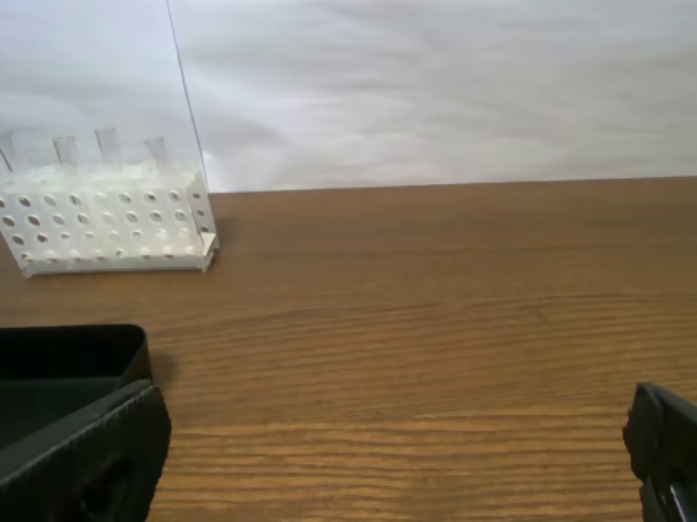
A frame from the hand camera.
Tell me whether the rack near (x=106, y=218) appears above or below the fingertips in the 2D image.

above

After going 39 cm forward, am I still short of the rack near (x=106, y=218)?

no

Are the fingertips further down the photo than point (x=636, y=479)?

no

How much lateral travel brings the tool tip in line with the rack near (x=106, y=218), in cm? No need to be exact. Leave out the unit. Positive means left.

+29

